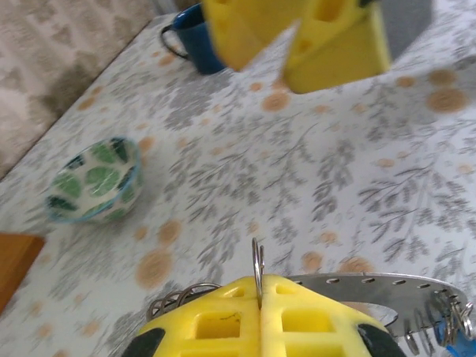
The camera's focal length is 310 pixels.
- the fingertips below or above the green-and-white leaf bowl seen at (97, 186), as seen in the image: below
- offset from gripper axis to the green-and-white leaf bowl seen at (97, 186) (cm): 21 left, 11 down
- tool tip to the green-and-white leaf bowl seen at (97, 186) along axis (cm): 29
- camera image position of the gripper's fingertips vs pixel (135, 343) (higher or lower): higher
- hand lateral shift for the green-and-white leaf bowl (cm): 21 left
